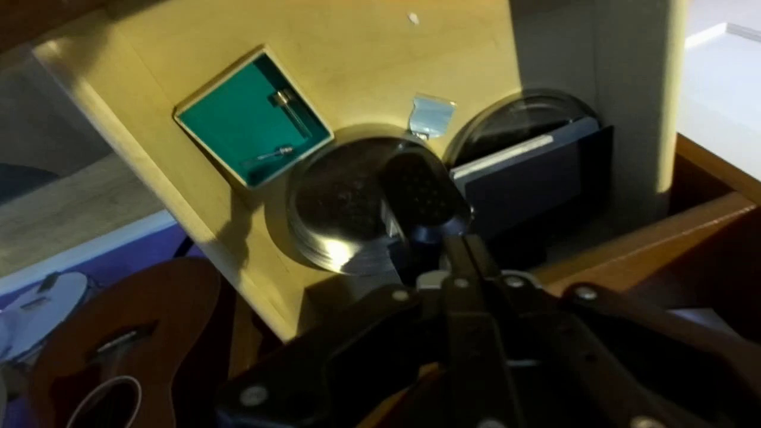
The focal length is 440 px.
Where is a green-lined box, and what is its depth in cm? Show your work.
Pixel: (231, 128)
Opposite edges: (220, 82), (284, 168)
Size in pixels = sqrt((284 - 220)**2 + (168 - 82)**2) = 107 px
True size ~ 6.8 cm
Distance from the camera = focal length * true size / size in pixels = 440 * 6.8 / 107 = 28.0 cm
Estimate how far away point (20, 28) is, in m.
0.171
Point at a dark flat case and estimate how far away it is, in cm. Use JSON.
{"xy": [523, 179], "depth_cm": 32.3}
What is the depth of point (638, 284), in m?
0.272
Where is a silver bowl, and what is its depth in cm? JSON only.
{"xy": [324, 241], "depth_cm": 35.8}
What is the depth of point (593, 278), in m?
0.262
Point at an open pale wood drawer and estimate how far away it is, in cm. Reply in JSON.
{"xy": [357, 35], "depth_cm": 27.6}
